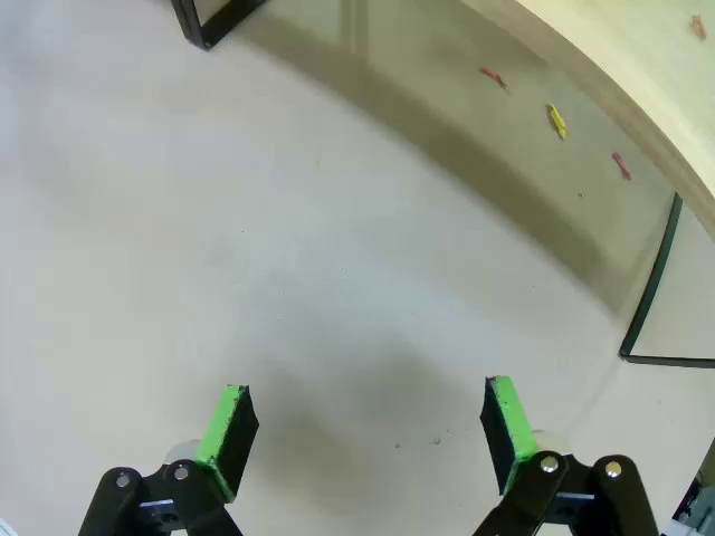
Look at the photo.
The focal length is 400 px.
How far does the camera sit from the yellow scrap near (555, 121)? About 10.9 in from the camera.
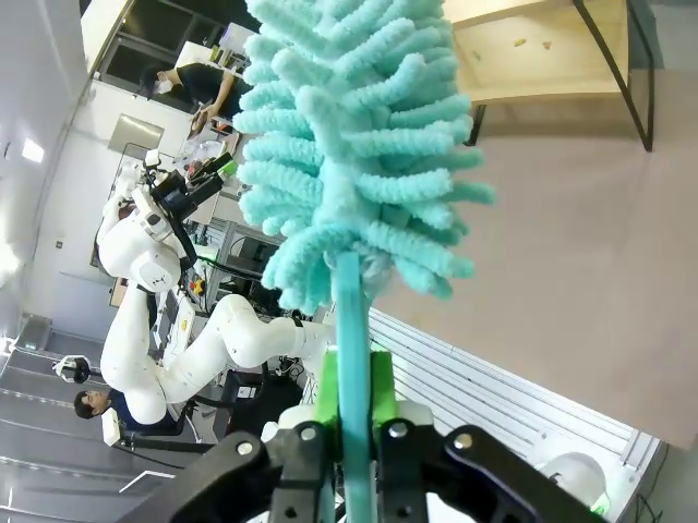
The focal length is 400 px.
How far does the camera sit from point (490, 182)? About 29.5 in from the camera.
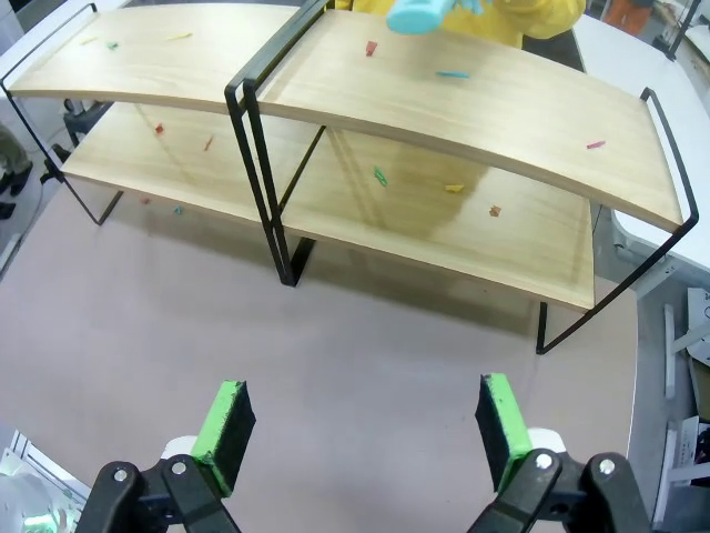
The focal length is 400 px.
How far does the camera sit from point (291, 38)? About 13.1 in from the camera.
